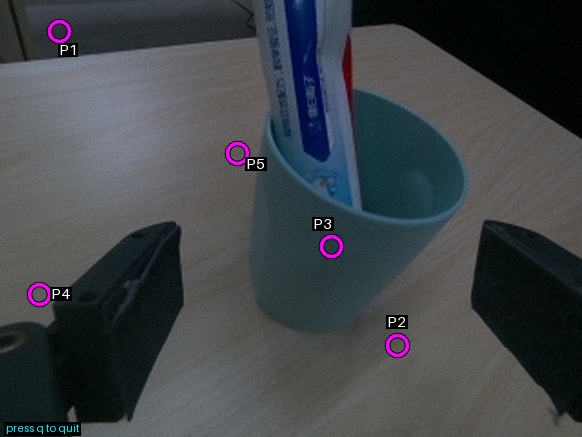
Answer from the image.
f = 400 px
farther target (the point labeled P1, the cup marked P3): The point labeled P1
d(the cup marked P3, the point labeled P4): 14.7 centimetres
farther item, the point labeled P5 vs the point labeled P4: The point labeled P5
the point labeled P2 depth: 22.0 centimetres
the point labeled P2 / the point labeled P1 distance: 174.3 centimetres
